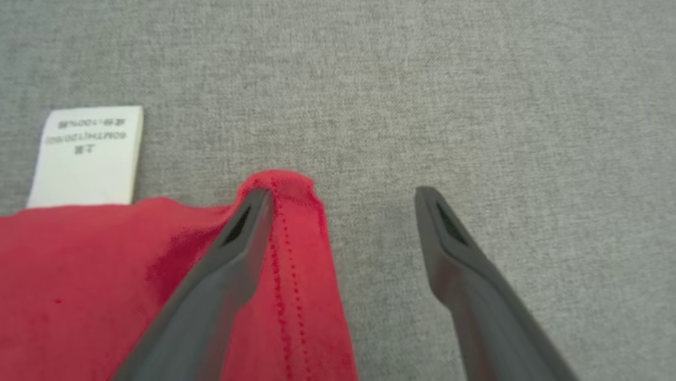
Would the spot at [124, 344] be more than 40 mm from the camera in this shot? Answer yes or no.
Yes.

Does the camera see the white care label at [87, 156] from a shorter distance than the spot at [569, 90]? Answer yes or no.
Yes.

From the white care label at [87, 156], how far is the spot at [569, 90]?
Close to 17.1 cm.

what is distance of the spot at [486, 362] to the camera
About 6.4 cm from the camera.

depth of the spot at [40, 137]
The depth is 9.7 cm.

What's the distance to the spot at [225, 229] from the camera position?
8.8 cm from the camera.

